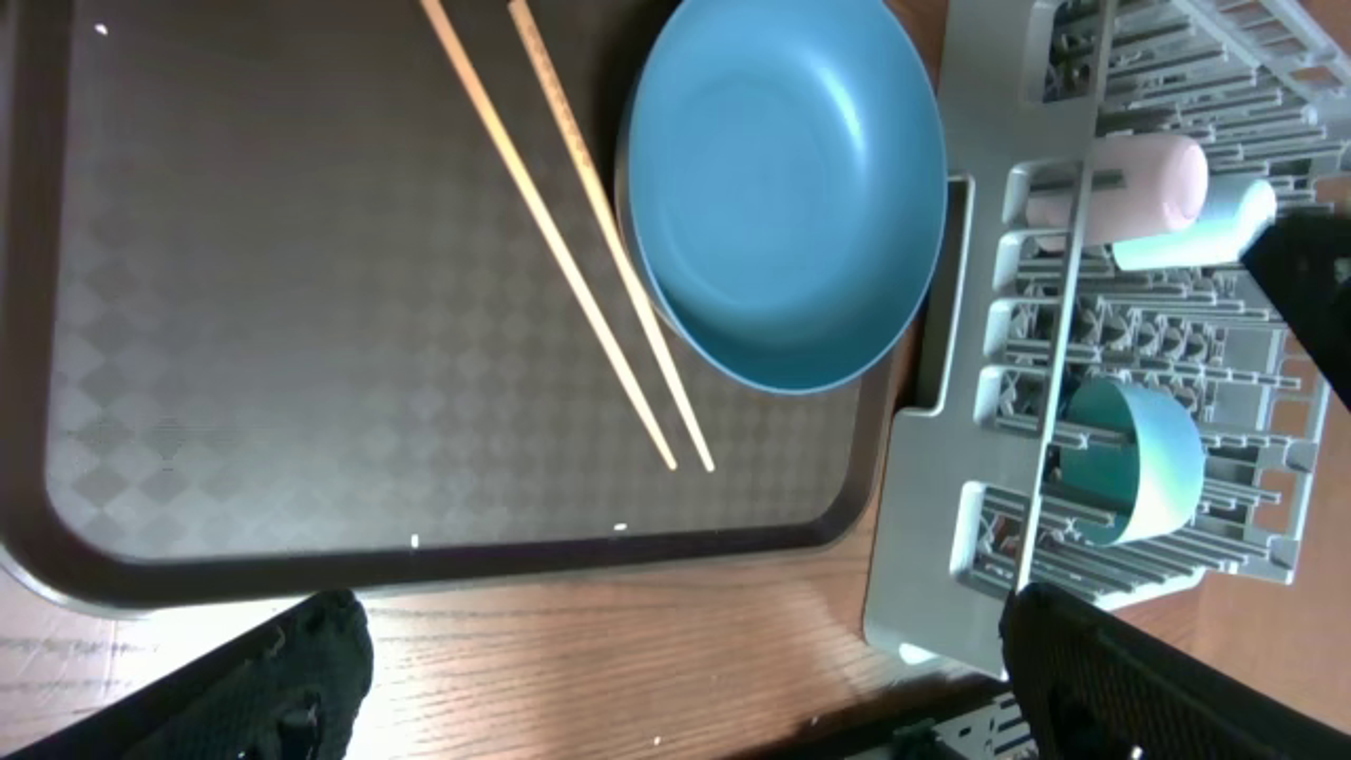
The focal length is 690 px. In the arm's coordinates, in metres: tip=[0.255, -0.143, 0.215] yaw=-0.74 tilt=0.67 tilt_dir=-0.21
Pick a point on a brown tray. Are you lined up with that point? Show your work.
Brown tray: at (311, 387)
Where the gripper would land if it went straight down: (368, 400)
Offset right in the picture ≈ -0.021 m
Offset up in the picture ≈ 0.007 m
Picture right, in the arm's axes = (cos(yaw), sin(yaw)) = (cos(-0.74), sin(-0.74)) = (0.738, -0.674)
Picture up, in the arm's axes = (-sin(yaw), cos(yaw)) = (0.674, 0.738)
Move = offset right × picture right + offset up × picture up = -0.021 × (0.738, -0.674) + 0.007 × (0.674, 0.738) = (-0.011, 0.019) m
Target = tip + move = (0.255, -0.143) + (-0.011, 0.019) = (0.244, -0.124) m
Length of the move = √((-0.011)² + 0.019²) = 0.022 m
Lined up (within 0.02 m)? 0.022 ≥ 0.02, so no
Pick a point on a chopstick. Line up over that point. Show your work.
Chopstick: at (461, 64)
Where the gripper would land if it went straight down: (368, 400)
Offset right in the picture ≈ 0.041 m
Offset up in the picture ≈ 0.136 m
Picture right, in the arm's axes = (cos(yaw), sin(yaw)) = (cos(-0.74), sin(-0.74)) = (0.738, -0.674)
Picture up, in the arm's axes = (-sin(yaw), cos(yaw)) = (0.674, 0.738)
Move = offset right × picture right + offset up × picture up = 0.041 × (0.738, -0.674) + 0.136 × (0.674, 0.738) = (0.122, 0.073) m
Target = tip + move = (0.255, -0.143) + (0.122, 0.073) = (0.377, -0.070) m
Length of the move = √(0.122² + 0.073²) = 0.142 m
Lined up to begin with (within 0.02 m)? 0.142 ≥ 0.02, so no
